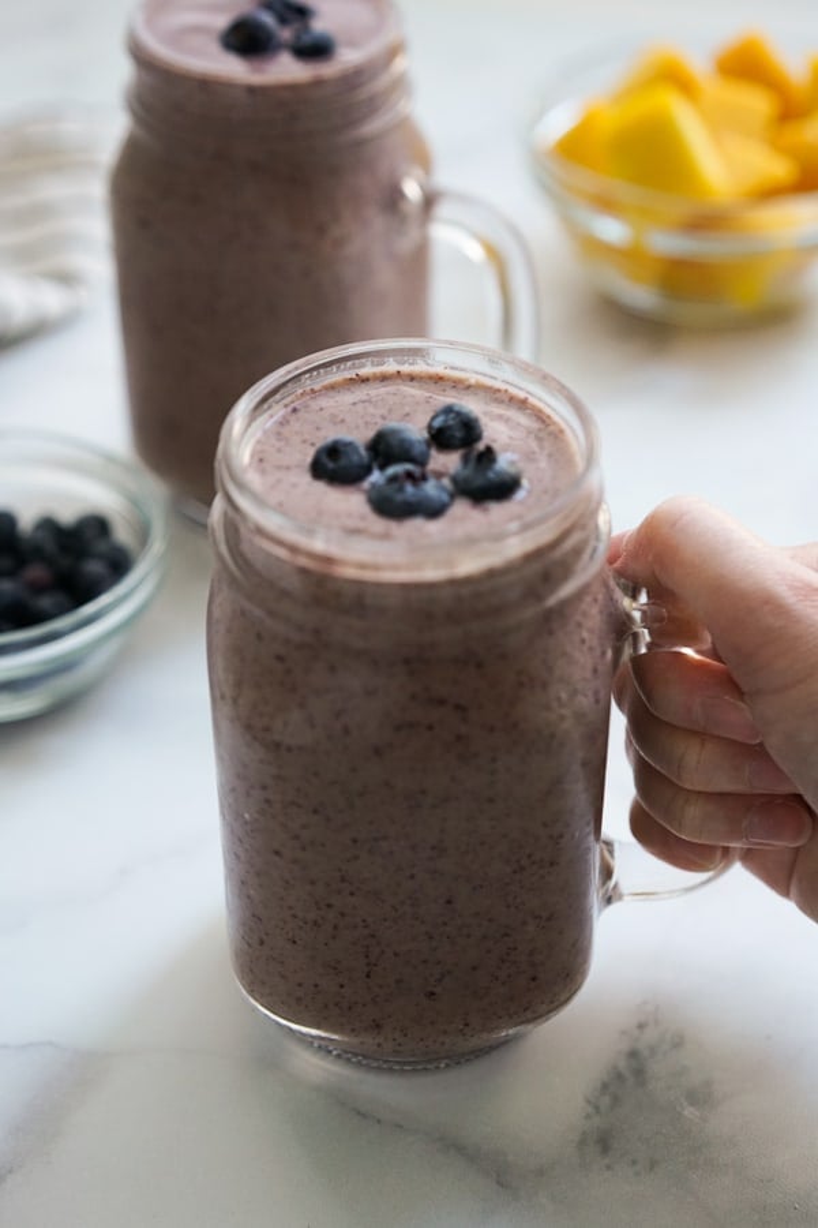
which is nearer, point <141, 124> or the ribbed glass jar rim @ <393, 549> ribbed glass jar rim @ <393, 549>
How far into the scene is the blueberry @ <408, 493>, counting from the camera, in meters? 0.483
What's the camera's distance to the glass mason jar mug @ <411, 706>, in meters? 0.479
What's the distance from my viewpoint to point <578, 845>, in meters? 0.520
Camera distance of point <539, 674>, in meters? 0.488
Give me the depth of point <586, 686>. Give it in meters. 0.499
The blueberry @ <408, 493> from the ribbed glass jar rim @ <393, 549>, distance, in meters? 0.019
